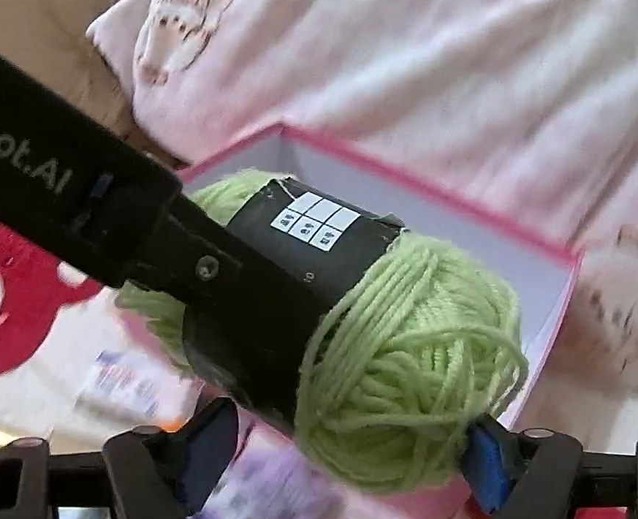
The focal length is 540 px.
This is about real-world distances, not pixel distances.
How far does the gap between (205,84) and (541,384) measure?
0.405 m

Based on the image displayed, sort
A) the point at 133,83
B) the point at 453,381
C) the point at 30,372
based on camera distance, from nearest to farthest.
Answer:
1. the point at 453,381
2. the point at 30,372
3. the point at 133,83

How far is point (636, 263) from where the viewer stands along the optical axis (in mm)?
380

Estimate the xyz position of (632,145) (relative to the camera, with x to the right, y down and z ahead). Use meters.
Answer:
(0.242, -0.092, 0.368)

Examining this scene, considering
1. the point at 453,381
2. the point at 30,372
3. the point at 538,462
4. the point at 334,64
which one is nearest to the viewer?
the point at 538,462

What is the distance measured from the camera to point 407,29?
16.67 inches

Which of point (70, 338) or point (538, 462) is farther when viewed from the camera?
point (70, 338)

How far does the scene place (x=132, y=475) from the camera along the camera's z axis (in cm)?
7.7

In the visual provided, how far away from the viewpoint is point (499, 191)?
426mm

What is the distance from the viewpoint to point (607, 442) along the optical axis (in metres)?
0.378

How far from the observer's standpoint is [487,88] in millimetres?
411

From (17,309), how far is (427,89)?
389 millimetres

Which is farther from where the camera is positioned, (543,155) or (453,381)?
(543,155)

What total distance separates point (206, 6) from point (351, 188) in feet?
0.733

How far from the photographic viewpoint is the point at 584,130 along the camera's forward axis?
0.379m

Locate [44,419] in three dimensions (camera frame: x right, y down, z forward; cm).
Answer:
(-19.6, 11.1, 34.1)

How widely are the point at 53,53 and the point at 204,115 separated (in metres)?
0.232

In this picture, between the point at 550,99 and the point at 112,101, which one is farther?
the point at 112,101

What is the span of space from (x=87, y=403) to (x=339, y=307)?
0.974 feet

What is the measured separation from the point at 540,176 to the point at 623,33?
13.6 centimetres

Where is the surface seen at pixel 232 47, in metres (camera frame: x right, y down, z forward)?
(-0.081, -0.195, 0.472)

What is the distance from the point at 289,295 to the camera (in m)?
0.120

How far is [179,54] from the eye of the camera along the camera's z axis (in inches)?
19.30
